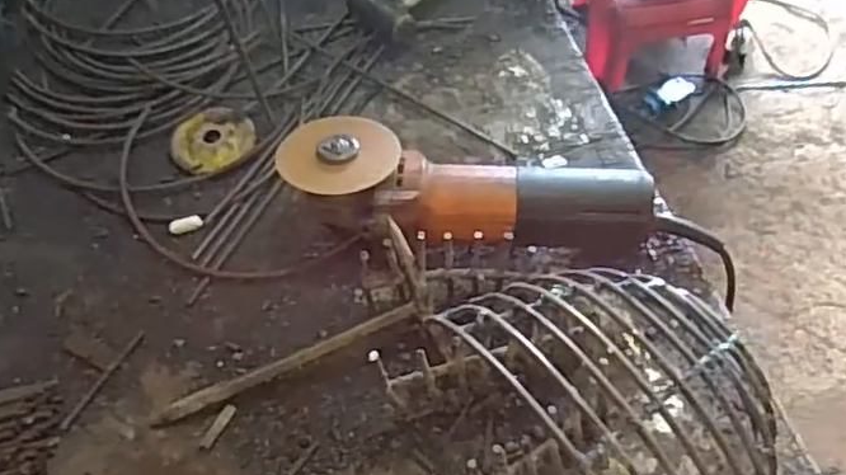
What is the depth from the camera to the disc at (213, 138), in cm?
68.8
